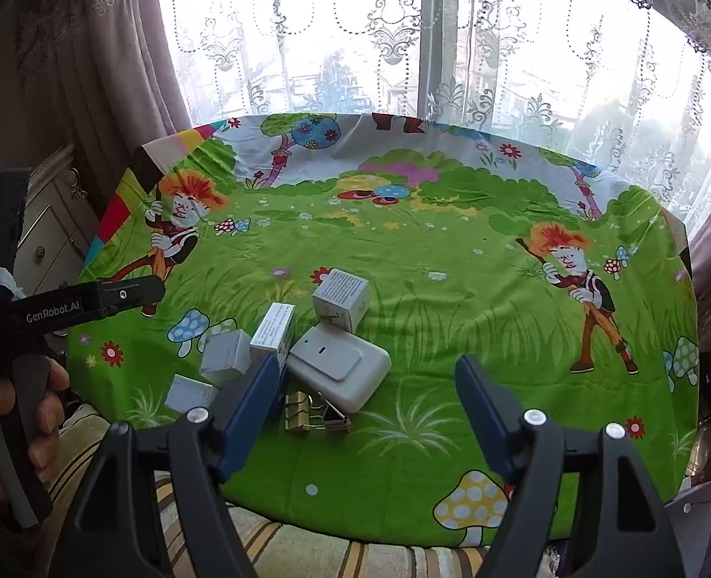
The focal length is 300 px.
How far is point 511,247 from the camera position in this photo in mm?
363

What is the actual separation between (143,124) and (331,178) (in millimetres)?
428

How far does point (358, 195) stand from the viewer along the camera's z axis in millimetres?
453

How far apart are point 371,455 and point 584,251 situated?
16.06 inches

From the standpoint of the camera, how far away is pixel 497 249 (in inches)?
14.40

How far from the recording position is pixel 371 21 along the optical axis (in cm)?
42.0

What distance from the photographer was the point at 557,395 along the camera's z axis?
0.230m

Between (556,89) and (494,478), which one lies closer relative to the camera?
(494,478)

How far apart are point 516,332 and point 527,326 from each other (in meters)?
0.018

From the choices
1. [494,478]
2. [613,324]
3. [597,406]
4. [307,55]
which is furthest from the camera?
[307,55]

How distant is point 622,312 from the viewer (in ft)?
0.926

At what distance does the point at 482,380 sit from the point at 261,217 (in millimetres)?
405

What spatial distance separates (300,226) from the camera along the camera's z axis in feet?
1.335

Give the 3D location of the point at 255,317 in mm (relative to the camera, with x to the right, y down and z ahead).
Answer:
(-108, 32, 311)

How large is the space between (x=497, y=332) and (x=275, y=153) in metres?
0.489

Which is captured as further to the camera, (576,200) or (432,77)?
(432,77)

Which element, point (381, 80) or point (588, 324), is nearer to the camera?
point (588, 324)

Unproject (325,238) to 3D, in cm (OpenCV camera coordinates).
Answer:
(-4.0, -6.6, 38.8)

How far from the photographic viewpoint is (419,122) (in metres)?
0.509

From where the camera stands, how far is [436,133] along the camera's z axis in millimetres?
504

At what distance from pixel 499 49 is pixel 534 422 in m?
0.639

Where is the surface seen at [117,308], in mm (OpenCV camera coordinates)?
(-138, 13, 133)

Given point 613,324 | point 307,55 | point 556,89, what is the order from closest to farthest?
point 613,324 < point 556,89 < point 307,55
